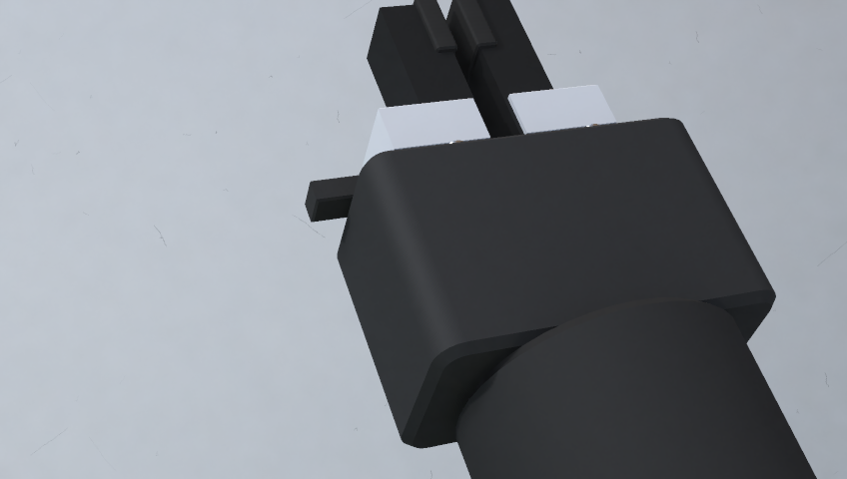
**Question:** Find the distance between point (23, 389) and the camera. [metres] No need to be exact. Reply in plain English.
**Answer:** Point (23, 389) is at a depth of 1.3 metres.

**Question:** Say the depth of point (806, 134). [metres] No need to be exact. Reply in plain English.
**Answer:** Point (806, 134) has a depth from the camera of 1.5 metres.

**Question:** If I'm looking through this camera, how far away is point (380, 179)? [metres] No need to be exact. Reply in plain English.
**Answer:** Along the camera's viewing axis, point (380, 179) is 0.3 metres out.

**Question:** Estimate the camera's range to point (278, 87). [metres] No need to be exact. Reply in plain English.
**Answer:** The depth of point (278, 87) is 1.5 metres.

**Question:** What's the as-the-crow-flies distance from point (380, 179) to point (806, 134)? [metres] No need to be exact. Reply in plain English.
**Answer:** The straight-line distance between point (380, 179) and point (806, 134) is 1.2 metres.

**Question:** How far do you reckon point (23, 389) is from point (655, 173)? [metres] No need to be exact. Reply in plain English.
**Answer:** A string stretched from point (23, 389) to point (655, 173) would measure 1.1 metres.

